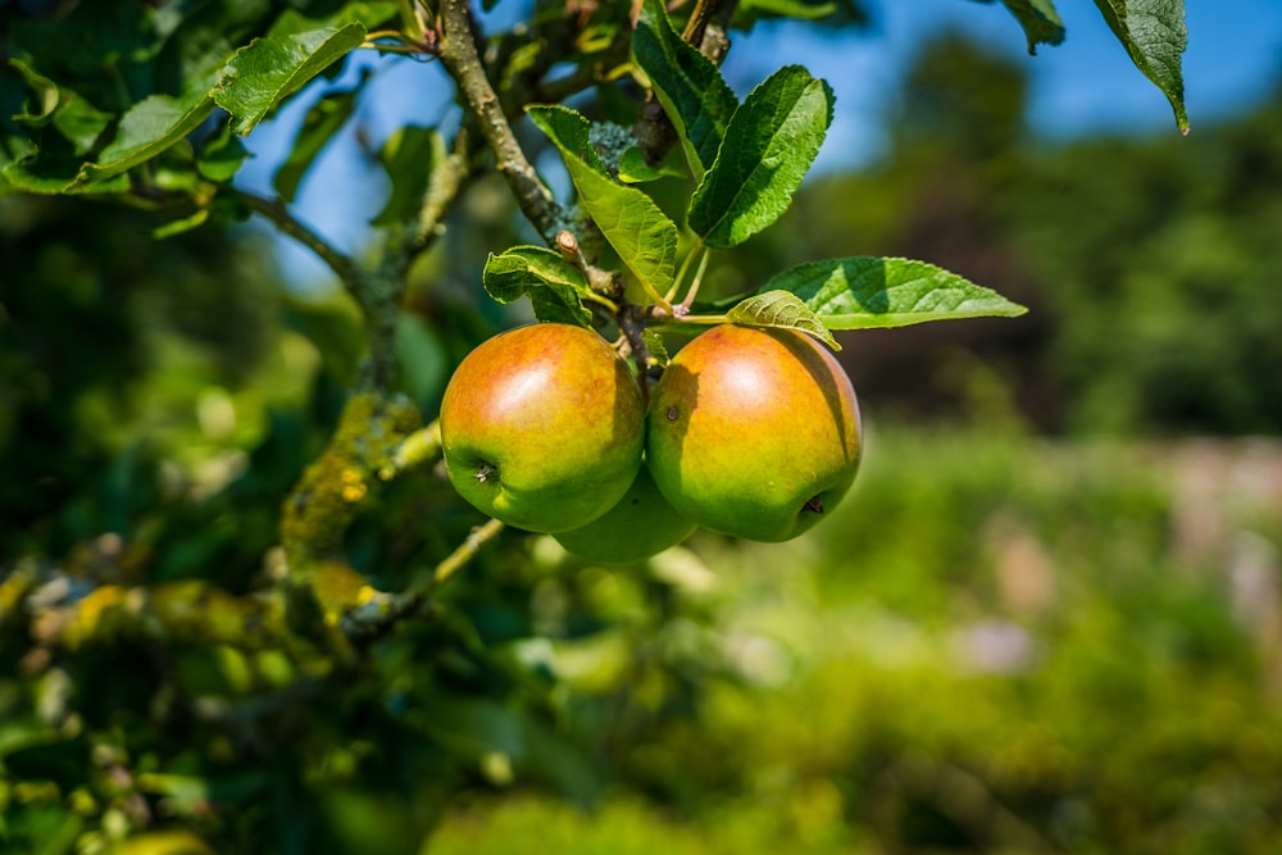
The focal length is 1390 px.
How long does the green leaf seen at [886, 292] measure from end to end in cm? Answer: 8.2
the apple seen at [754, 432], width
Measure in cm. Answer: 6.8
How far does the pair of apple seen at [660, 454] extend at its longest in cm? Answer: 12.9
Judging from the image, how far is the pair of apple seen at [660, 454] from the apple seen at [754, 432] in cm? Answer: 3.2
